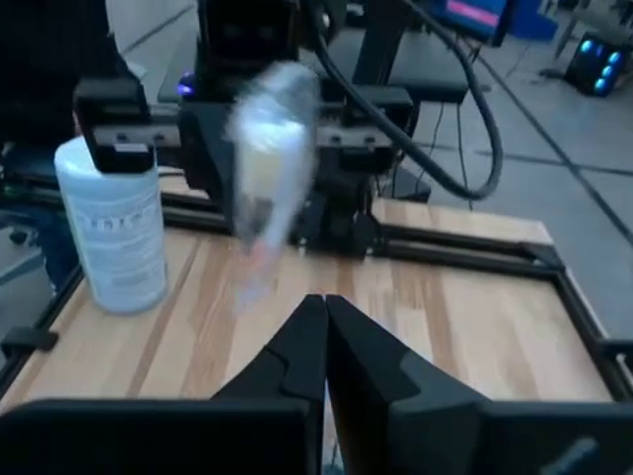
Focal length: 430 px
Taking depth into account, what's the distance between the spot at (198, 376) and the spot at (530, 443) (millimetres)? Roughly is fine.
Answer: Just about 515 mm.
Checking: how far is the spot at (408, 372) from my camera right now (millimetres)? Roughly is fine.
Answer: Looks like 67 mm.
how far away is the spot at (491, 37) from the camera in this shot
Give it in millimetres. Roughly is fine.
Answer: Its depth is about 831 mm.
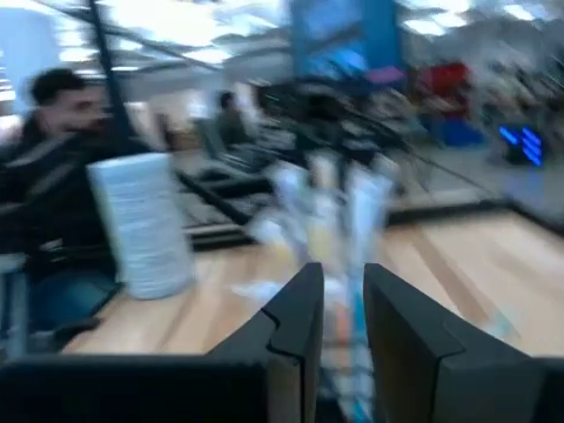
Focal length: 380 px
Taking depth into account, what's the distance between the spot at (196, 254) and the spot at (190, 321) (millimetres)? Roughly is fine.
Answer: Just about 268 mm.
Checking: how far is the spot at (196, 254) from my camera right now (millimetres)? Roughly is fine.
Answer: Looks like 776 mm.
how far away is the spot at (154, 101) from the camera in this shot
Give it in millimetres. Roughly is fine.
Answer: Its depth is about 4860 mm.
